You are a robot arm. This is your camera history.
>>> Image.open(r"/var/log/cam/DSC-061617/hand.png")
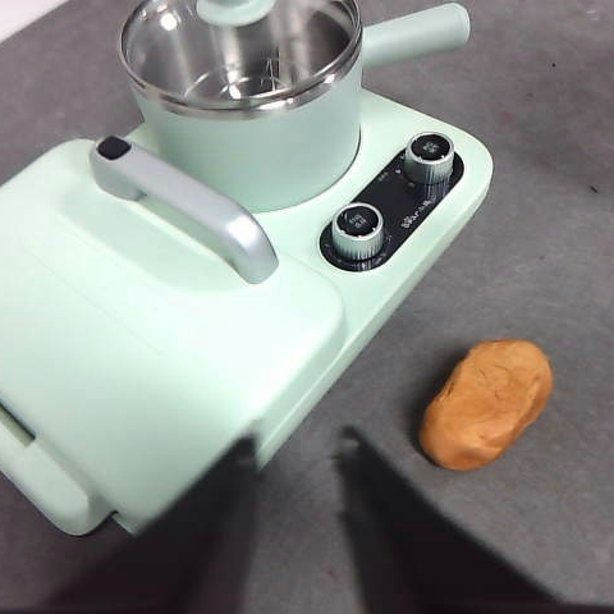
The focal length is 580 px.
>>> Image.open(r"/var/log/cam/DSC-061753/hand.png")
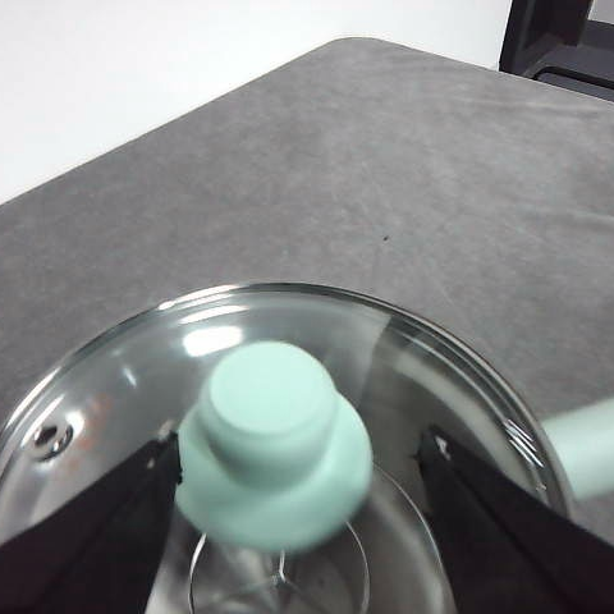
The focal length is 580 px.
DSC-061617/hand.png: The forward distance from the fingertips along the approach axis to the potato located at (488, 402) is 0.184m.
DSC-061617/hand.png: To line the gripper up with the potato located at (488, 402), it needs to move 0.105m to the right.
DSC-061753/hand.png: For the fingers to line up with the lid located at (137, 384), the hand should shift 0.056m to the left.
